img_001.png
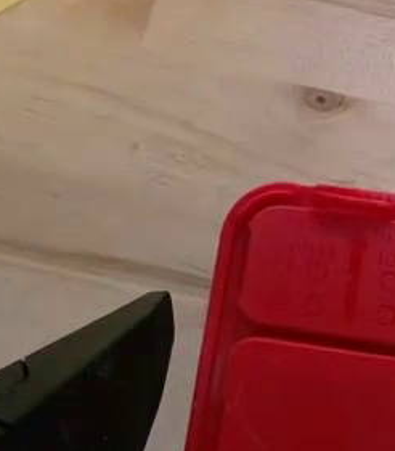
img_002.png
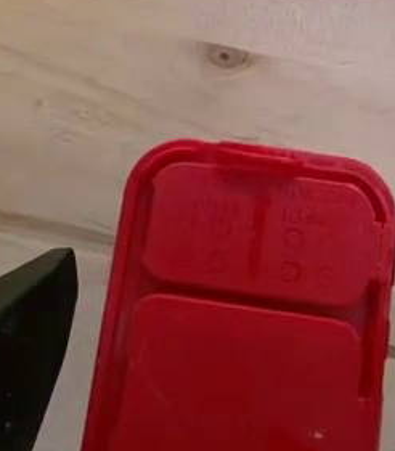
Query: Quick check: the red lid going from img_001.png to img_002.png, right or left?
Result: left
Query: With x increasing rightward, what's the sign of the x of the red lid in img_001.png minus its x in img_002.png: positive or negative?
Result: positive
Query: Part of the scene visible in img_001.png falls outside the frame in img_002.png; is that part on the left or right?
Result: left
